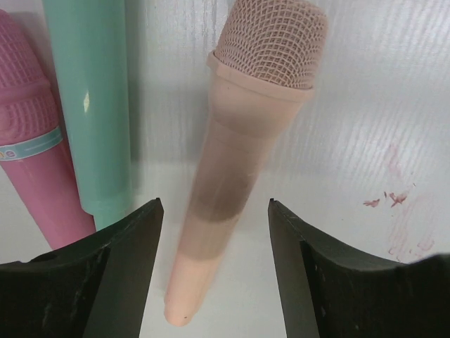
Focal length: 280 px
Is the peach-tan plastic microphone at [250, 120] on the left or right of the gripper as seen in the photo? Confirmed: right.
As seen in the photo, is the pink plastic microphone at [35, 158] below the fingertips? No.
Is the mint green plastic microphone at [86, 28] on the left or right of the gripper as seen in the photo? Confirmed: left.
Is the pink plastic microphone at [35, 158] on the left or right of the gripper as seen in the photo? Confirmed: left.
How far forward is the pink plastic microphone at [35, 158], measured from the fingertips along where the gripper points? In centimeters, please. Roughly 2.1 centimeters.
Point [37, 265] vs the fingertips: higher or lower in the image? Point [37, 265] is lower in the image.
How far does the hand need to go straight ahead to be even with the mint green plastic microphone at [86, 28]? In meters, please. Looks like 0.042 meters.
